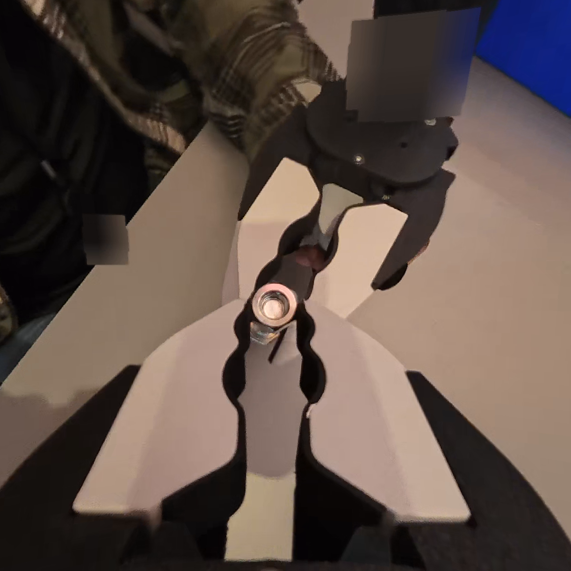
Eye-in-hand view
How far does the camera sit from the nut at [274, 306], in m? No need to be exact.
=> The distance between the lens and the nut at [274, 306] is 0.14 m.
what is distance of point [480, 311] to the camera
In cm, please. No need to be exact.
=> Point [480, 311] appears at a camera distance of 35 cm.
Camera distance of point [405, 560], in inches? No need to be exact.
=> The range from the camera to point [405, 560] is 2 in.
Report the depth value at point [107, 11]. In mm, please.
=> The range from the camera to point [107, 11] is 334 mm.
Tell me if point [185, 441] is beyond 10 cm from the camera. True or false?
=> False
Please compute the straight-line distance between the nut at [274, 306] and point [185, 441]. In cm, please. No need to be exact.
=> The 3D distance between the nut at [274, 306] and point [185, 441] comes to 7 cm.
